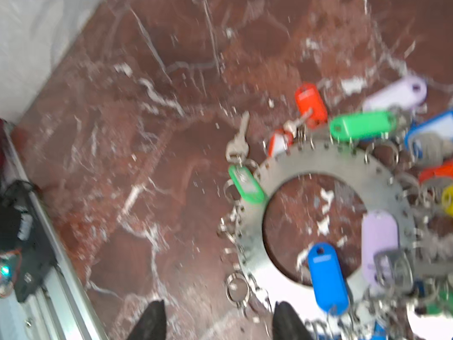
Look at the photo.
If I flick the blue tag located at column 323, row 260 sideways toward whichever left-or-right border of the image is farthest, does it go right or left?
A. left
B. right
Answer:
A. left
A card covers exactly one half of the image, left or right. Which half must it be if the blue tag located at column 323, row 260 is hidden?
A. right
B. left
Answer:
A. right
Seen from the camera, to align the gripper with the green tag located at column 360, row 125, should I move the green tag located at column 360, row 125 right or left?
A. left
B. right
Answer:
A. left
Gust hitting the green tag located at column 360, row 125 on its outward-facing side: would it move right or left in the photo?
A. left
B. right
Answer:
A. left
